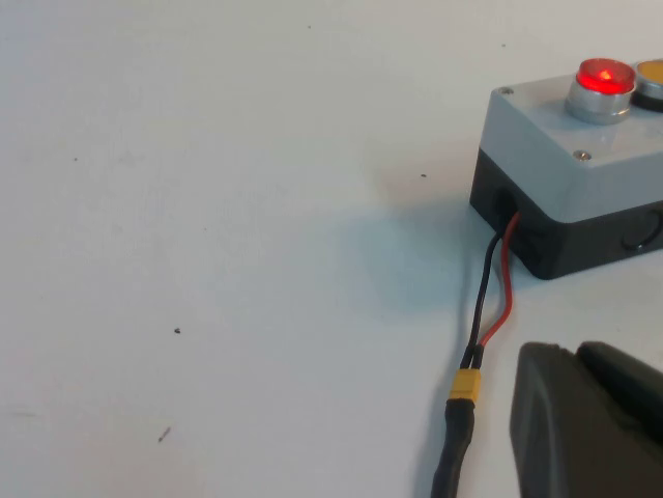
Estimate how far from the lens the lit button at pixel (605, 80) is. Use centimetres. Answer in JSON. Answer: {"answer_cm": 27.1}
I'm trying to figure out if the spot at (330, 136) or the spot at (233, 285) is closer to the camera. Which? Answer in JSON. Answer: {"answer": "spot at (233, 285)"}
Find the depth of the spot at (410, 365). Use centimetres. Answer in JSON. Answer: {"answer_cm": 26.8}
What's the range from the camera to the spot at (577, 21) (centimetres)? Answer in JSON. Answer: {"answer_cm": 53.0}
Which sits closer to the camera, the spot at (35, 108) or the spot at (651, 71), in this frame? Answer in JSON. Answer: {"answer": "spot at (651, 71)"}
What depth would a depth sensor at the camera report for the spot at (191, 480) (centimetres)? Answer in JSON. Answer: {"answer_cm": 23.1}
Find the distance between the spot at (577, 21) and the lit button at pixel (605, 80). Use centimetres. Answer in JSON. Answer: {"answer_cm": 30.1}
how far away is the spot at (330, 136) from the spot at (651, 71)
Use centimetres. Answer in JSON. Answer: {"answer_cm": 18.5}
